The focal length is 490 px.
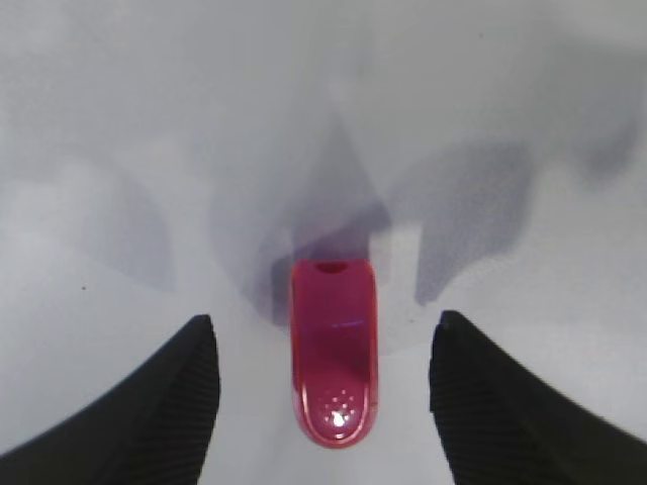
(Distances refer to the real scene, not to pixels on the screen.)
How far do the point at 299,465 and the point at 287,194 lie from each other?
9.1 cm

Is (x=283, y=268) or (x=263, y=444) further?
(x=263, y=444)

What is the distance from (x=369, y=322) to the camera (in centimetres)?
11.3

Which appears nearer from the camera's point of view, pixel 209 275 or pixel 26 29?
pixel 26 29

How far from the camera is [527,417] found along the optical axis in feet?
0.245

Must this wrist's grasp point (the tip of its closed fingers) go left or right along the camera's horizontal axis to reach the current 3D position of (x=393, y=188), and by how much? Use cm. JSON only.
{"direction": "right", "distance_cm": 1.8}

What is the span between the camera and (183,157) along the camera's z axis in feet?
0.401

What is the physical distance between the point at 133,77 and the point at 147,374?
0.067 meters

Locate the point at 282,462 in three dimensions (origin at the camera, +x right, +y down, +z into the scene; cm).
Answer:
(-1.4, 7.6, 15.9)

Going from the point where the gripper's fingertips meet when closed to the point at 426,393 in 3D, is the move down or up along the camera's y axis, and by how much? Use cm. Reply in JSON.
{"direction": "down", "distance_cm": 2.6}

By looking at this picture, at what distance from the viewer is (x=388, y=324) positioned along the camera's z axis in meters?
0.141

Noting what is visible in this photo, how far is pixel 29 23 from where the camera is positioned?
0.363 feet

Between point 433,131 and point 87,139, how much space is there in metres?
0.084

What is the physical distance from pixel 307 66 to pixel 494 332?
0.090m

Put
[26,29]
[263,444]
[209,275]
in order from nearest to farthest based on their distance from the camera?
[26,29] → [209,275] → [263,444]

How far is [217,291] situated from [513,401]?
0.271 ft

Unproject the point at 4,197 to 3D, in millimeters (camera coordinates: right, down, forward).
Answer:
(-81, -6, 126)

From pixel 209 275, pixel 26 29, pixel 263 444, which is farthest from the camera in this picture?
pixel 263 444

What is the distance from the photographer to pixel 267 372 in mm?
146

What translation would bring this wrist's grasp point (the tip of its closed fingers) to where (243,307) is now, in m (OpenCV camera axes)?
(-0.022, -0.002, 0.017)

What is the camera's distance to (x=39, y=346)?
0.467 feet

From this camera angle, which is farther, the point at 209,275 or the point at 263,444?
the point at 263,444

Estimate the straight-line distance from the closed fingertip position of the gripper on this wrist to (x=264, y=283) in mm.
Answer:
23

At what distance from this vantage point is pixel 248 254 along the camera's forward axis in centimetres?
13.2

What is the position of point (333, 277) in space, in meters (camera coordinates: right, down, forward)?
(0.002, 0.013, 0.115)

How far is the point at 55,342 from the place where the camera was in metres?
0.142

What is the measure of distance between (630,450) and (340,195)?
0.262 feet
